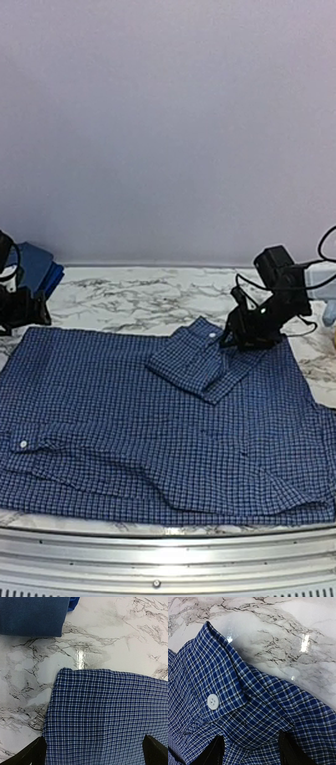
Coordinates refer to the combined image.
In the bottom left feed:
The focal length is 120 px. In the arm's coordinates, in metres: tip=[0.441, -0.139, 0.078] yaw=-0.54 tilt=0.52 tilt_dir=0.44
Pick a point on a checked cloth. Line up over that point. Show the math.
Checked cloth: pixel (119, 712)
Spot straight below the gripper: (80, 722)
Error right in the picture ≈ 0.060 m
Error up in the picture ≈ 0.007 m
Picture right, in the arm's axes = (cos(yaw), sin(yaw)) = (cos(-0.54), sin(-0.54)) = (0.858, -0.514)
Picture up, in the arm's axes = (-sin(yaw), cos(yaw)) = (0.514, 0.858)
Move = error right * picture right + error up * picture up = 0.060 * (0.858, -0.514) + 0.007 * (0.514, 0.858) = (0.055, -0.025) m
Goal = tip + move = (0.441, -0.139) + (0.055, -0.025) = (0.496, -0.164) m
Distance to move = sqrt(0.055^2 + (-0.025)^2) = 0.060 m
Lined up before moving (within 0.02 m)? 0.060 >= 0.02, so no
